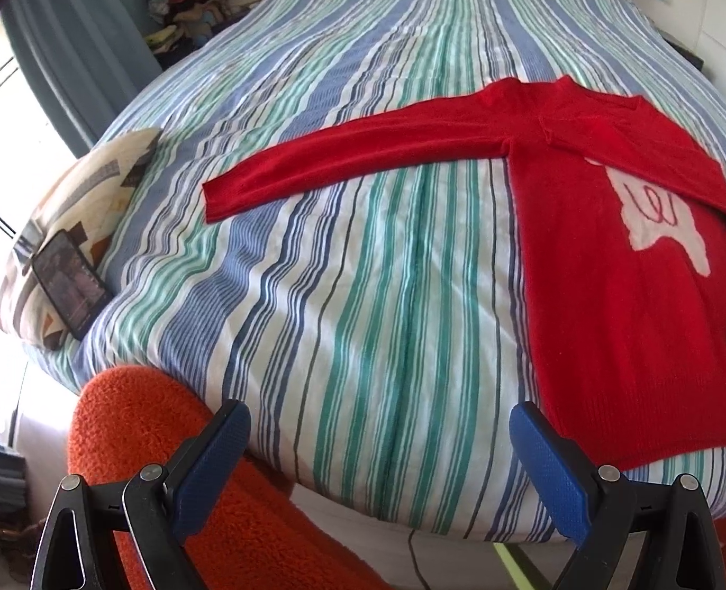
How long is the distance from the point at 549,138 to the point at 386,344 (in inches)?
11.51

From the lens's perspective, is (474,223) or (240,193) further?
(240,193)

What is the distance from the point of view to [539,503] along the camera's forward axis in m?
0.150

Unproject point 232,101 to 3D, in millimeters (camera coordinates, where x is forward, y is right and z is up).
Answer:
(467, -230, 340)

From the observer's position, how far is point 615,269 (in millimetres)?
209

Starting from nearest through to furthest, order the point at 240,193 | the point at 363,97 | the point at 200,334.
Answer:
the point at 200,334 → the point at 240,193 → the point at 363,97

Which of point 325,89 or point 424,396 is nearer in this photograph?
point 424,396

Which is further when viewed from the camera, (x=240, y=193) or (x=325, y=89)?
(x=325, y=89)

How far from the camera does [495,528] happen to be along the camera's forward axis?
154 mm

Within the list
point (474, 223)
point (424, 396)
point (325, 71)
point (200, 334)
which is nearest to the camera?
point (424, 396)

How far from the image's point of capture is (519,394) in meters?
0.180

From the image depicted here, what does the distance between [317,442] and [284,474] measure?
0.040 metres

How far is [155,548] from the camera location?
0.039 m

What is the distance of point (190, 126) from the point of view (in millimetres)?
455

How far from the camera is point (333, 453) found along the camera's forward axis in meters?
0.184

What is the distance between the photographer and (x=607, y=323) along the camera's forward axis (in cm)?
19.0

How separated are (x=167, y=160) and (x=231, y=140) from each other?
12.4 cm

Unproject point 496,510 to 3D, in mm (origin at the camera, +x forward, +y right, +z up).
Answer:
(155, 80, -131)

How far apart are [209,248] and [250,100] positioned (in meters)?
0.320

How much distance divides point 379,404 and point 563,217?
0.218m

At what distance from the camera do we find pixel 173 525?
5.3 cm

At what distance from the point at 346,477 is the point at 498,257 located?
19.0 centimetres

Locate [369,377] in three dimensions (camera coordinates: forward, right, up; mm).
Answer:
(196, 4, -50)
